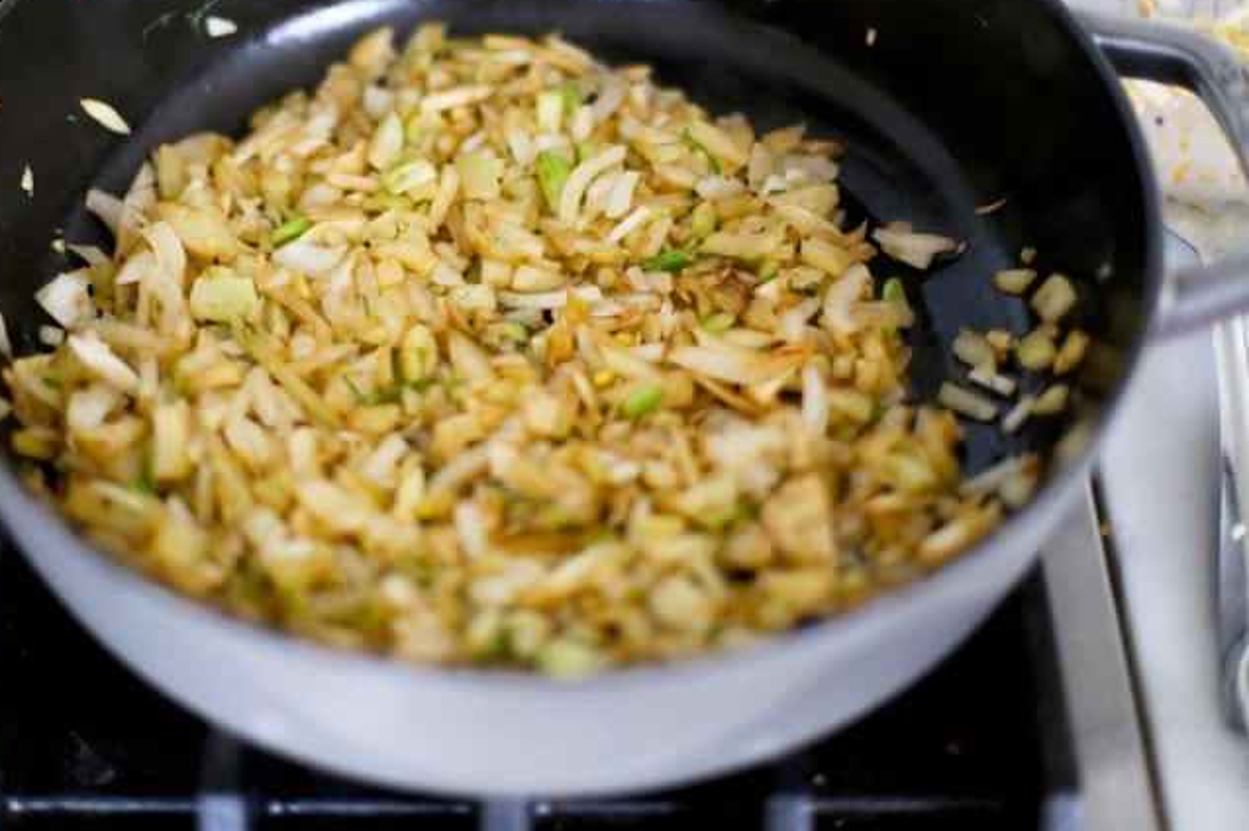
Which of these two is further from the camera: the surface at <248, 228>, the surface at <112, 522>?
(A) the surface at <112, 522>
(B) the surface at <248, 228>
B
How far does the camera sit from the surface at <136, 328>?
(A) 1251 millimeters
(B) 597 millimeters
B
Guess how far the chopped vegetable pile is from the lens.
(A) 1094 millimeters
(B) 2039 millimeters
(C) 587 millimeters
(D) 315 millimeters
C
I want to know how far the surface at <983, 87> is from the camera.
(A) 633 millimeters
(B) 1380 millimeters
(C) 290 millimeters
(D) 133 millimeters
A
